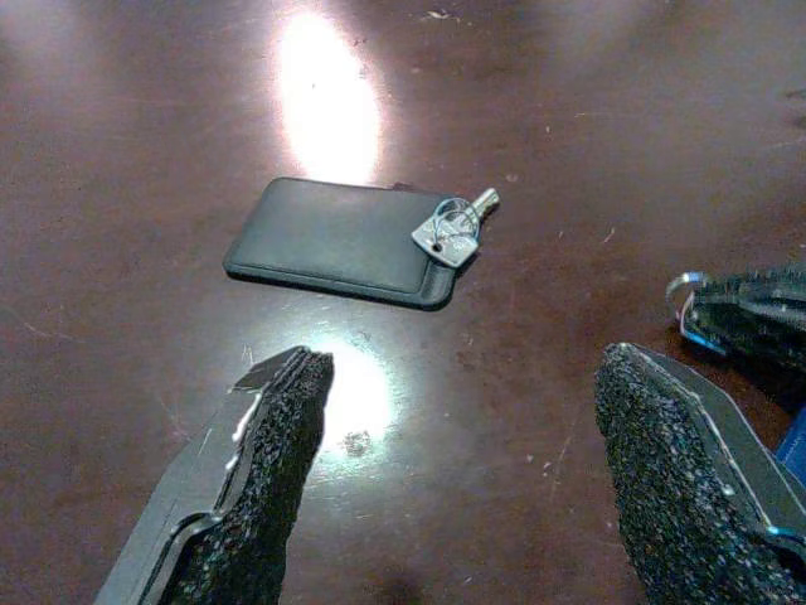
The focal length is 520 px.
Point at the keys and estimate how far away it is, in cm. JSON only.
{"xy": [451, 233], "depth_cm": 23.4}
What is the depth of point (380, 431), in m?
0.188
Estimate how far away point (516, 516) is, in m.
0.166
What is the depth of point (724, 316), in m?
0.187
